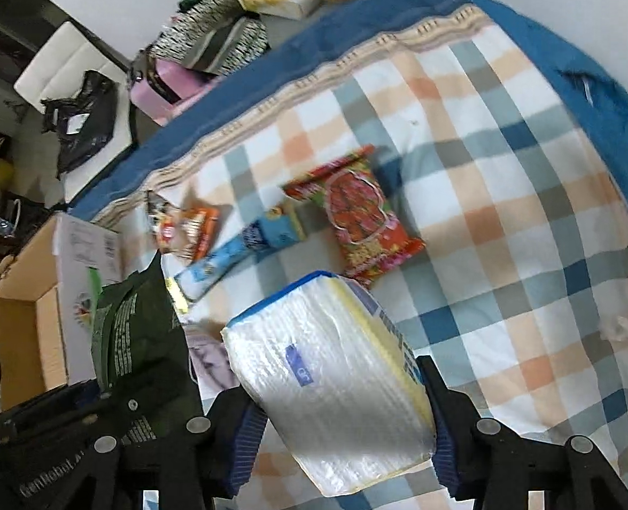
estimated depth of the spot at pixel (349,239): 26.9 centimeters
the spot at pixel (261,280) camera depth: 31.3 centimeters
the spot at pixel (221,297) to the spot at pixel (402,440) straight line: 27.5 centimeters
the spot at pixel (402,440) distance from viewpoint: 7.9 centimeters
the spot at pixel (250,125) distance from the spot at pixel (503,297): 31.7 centimeters
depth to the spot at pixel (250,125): 35.4 centimeters
